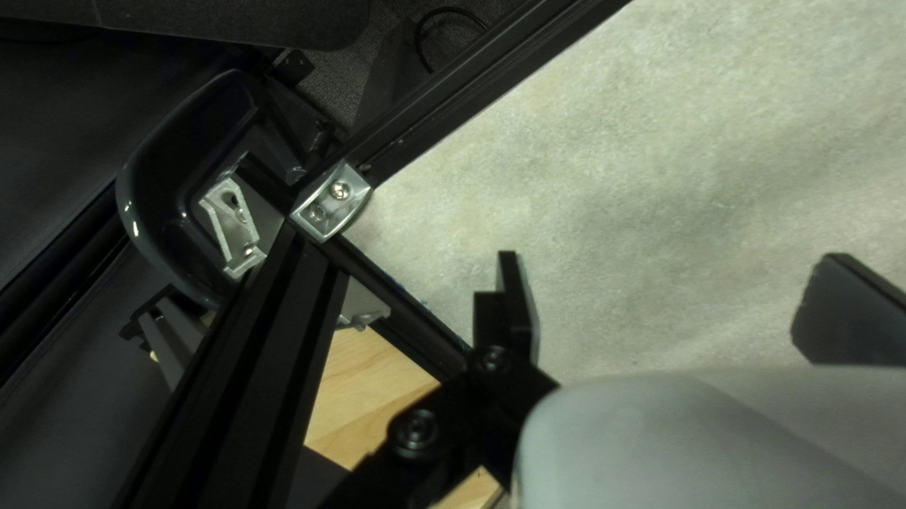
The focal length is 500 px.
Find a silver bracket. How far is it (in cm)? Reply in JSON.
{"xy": [331, 198], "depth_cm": 22.6}
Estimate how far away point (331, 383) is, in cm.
32.1
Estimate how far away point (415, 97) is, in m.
0.210
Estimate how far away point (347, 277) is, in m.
0.233
